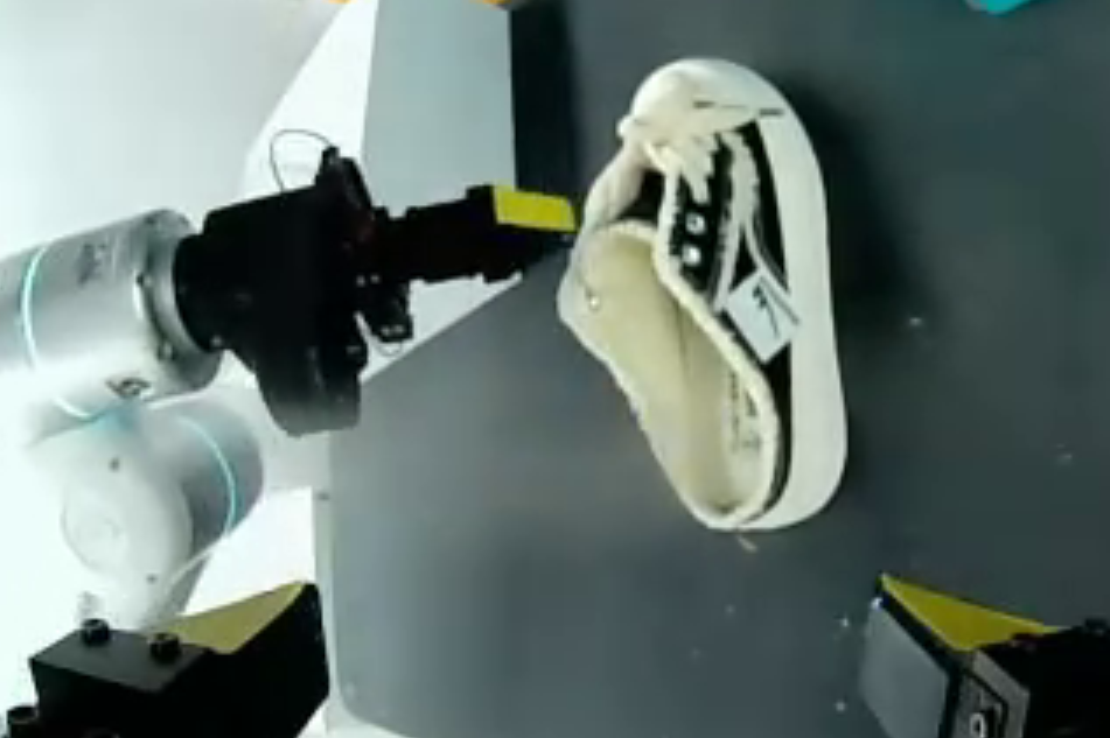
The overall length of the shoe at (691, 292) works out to 22.7 centimeters.
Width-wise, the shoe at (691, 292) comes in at 12.5 centimeters.
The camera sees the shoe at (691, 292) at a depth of 31.2 centimeters.
